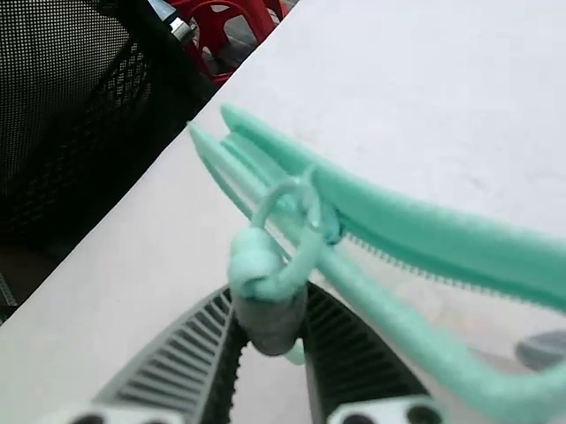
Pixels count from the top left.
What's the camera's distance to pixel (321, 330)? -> 10.2cm
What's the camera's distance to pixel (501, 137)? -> 31.1cm
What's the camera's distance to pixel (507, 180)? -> 29.5cm
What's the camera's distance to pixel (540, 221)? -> 27.6cm
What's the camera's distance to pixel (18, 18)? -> 54.5cm
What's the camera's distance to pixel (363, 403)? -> 7.9cm
